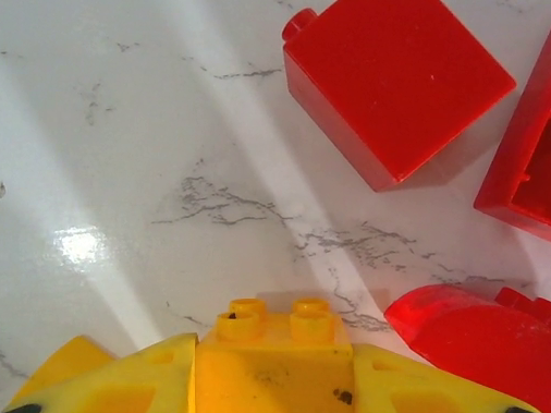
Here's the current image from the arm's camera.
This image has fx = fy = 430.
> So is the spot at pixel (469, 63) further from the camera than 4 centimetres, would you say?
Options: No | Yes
Yes
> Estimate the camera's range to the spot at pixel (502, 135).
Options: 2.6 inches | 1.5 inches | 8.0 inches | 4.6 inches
4.6 inches
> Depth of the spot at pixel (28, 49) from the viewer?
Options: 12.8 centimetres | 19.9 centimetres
12.8 centimetres
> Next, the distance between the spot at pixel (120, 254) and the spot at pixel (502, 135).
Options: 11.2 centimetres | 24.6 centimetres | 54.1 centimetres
11.2 centimetres
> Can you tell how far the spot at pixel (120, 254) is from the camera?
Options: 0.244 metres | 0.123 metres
0.123 metres
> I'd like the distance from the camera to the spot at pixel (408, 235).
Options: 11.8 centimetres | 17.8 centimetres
11.8 centimetres
